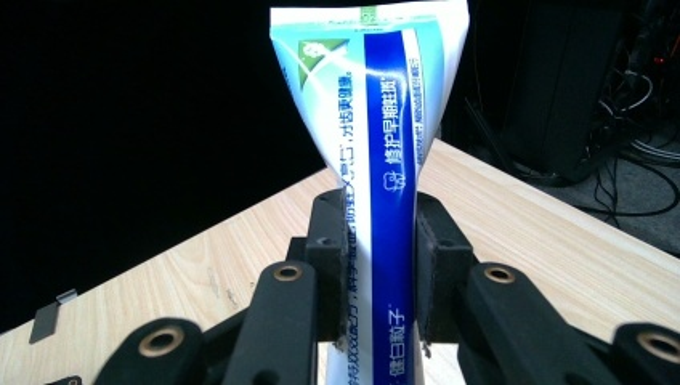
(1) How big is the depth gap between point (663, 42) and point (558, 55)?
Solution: 15.8 centimeters.
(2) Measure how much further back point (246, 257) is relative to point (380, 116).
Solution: 30.4 centimeters.
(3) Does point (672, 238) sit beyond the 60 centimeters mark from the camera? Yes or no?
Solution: Yes.
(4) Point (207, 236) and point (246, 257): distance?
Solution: 7.2 centimeters.
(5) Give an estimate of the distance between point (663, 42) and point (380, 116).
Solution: 163.7 centimeters.
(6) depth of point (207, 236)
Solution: 42.6 centimeters.
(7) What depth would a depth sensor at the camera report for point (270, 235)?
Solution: 40.8 centimeters.
